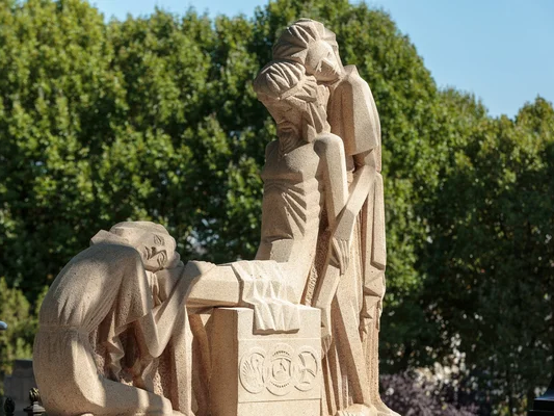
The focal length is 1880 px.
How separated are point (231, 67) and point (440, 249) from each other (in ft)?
17.5

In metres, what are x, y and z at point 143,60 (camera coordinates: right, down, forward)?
(-2.51, -2.78, 35.53)

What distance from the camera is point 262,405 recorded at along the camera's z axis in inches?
473

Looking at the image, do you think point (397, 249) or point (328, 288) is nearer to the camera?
point (328, 288)

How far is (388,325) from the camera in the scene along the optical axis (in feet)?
111

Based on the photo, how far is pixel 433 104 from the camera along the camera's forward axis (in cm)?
3624

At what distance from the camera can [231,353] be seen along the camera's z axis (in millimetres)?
11961

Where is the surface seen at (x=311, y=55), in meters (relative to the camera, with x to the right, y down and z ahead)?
(0.24, -1.06, 13.04)

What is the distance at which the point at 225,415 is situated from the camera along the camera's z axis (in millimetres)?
11986

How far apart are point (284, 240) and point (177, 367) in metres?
1.32

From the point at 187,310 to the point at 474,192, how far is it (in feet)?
78.2

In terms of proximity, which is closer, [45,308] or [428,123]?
[45,308]

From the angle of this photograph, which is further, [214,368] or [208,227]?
[208,227]

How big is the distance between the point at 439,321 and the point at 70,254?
724 centimetres

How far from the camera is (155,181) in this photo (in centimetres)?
3470

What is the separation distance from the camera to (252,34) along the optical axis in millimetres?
35994

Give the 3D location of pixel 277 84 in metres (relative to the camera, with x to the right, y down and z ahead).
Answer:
(0.00, -0.84, 12.76)

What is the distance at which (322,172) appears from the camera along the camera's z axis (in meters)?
12.9

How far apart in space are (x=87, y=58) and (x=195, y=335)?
2448 cm

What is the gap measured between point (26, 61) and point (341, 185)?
23.5 m

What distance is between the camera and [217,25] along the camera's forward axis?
122 feet
